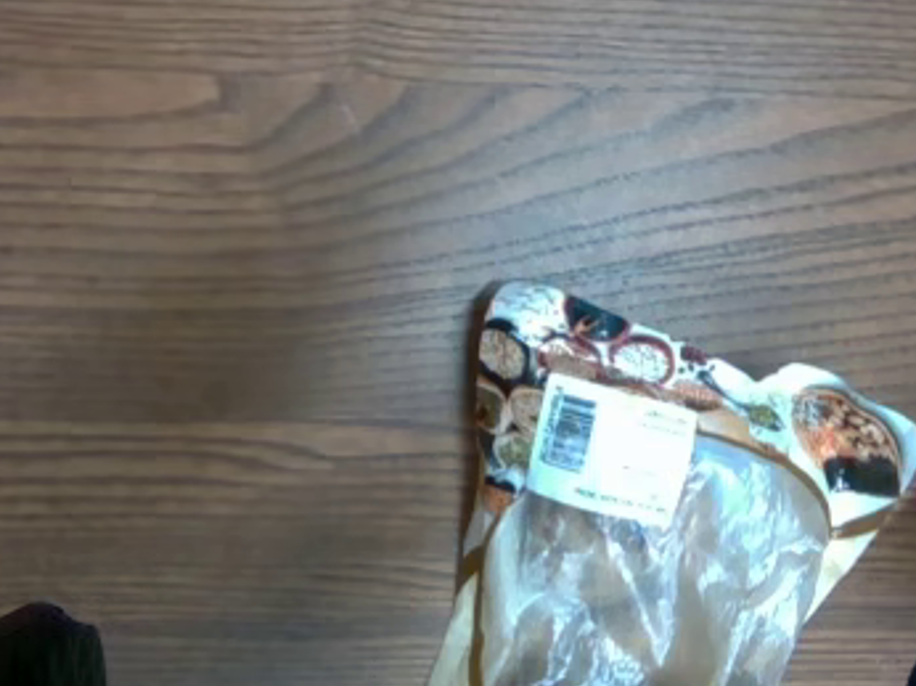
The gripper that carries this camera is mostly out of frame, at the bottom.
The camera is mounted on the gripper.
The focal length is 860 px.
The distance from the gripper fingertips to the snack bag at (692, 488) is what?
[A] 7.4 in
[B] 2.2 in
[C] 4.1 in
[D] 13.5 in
[A]
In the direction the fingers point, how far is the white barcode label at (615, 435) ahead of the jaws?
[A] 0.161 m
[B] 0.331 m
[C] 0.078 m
[A]
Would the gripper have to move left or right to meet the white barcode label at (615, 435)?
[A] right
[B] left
[A]
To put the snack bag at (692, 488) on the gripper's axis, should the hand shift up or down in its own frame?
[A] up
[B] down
[B]
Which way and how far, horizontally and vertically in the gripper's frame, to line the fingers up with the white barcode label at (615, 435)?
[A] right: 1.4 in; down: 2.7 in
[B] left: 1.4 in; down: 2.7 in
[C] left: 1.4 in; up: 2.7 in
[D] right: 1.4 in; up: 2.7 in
[A]
